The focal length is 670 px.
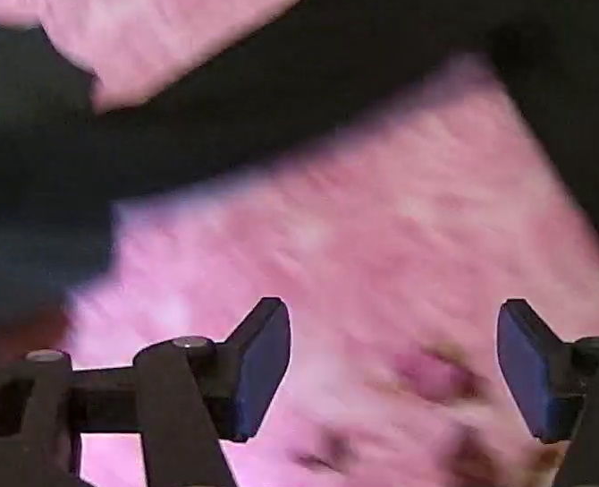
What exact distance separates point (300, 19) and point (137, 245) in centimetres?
22.2

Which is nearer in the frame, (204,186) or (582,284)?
(582,284)

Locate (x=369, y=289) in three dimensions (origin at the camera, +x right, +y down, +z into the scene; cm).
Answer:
(4.1, 2.8, 40.2)

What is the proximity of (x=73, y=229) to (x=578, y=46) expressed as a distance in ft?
1.254

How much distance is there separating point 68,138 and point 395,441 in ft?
1.042

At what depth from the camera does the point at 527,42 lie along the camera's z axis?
17.82 inches

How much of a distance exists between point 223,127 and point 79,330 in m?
0.178

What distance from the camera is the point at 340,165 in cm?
45.3

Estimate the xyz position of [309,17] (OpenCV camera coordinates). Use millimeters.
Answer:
(6, -180, 522)

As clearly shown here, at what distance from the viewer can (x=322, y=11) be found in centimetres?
52.1

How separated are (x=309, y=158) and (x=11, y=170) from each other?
0.215 meters

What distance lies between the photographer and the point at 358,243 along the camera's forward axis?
0.420 metres

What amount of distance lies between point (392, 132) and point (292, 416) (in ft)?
0.670

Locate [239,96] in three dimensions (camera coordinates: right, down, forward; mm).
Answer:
(-47, -109, 499)

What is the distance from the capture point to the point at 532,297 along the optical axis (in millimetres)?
367

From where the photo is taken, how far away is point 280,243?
43.5 centimetres

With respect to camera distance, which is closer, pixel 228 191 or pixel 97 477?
pixel 97 477

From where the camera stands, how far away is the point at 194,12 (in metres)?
0.600

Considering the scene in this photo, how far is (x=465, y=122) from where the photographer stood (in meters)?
0.443

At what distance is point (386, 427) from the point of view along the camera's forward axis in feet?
1.168

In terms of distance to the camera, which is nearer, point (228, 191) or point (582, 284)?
point (582, 284)
